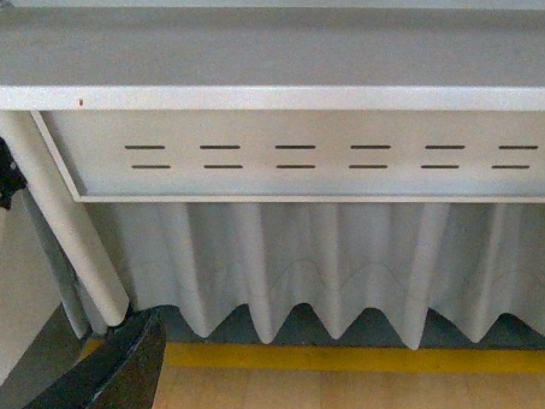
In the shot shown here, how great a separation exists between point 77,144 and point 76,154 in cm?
1.4

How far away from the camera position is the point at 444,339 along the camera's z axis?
80.4 cm

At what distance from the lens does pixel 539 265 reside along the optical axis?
703 millimetres

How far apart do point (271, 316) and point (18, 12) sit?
53.3cm

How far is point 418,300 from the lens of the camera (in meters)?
0.735

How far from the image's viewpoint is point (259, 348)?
2.695 feet

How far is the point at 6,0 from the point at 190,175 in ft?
0.867

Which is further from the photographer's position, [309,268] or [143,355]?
[309,268]

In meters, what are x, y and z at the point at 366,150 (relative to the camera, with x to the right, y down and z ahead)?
(0.107, -0.061, 0.539)

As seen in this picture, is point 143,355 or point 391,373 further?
point 391,373

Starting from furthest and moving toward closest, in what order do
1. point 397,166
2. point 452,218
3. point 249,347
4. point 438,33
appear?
point 249,347, point 452,218, point 397,166, point 438,33

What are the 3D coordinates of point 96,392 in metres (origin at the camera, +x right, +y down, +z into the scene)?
(-0.027, 0.029, 0.076)

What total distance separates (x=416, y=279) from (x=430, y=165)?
0.236 meters

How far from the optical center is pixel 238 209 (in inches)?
26.93

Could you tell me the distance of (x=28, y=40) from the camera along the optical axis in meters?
0.477

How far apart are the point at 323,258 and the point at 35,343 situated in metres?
0.428

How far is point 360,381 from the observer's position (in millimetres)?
752

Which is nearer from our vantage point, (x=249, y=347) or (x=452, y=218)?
(x=452, y=218)

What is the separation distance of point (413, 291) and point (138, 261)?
1.426 ft

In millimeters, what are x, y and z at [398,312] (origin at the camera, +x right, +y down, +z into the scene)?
(209, 178, 777)

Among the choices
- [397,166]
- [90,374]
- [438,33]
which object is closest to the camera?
[90,374]

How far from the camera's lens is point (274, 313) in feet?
2.575

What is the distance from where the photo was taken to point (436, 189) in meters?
0.557
